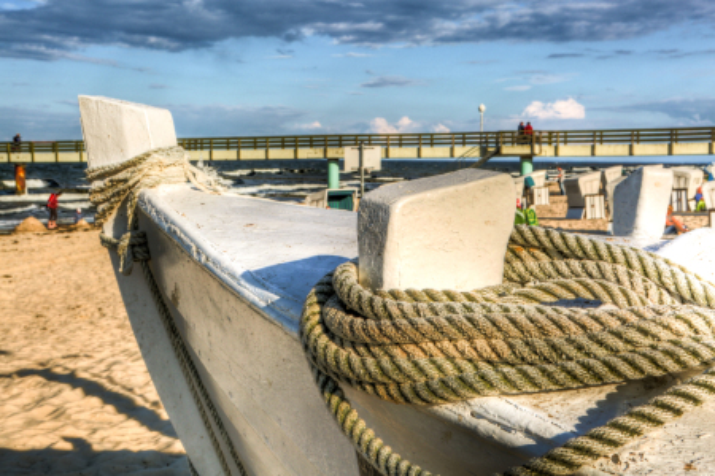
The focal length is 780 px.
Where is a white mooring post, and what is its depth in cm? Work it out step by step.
Position in the image: (437, 232)
Endpoints: (359, 253), (514, 211)
Apparent size = sqrt((514 - 359)^2 + (253 - 211)^2) = 161 px
True size: about 16.9 cm
Distance = focal length * true size / apparent size = 780 * 16.9 / 161 = 81.9 cm
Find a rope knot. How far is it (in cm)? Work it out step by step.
Position in the image: (127, 249)
Endpoints: (100, 235), (148, 259)
Apparent size = sqrt((148 - 100)^2 + (259 - 235)^2) = 54 px
True size: about 10.0 cm
Distance = focal length * true size / apparent size = 780 * 10.0 / 54 = 144.4 cm
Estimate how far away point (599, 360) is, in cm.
73.6
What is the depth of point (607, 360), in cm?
73.4
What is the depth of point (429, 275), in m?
0.826
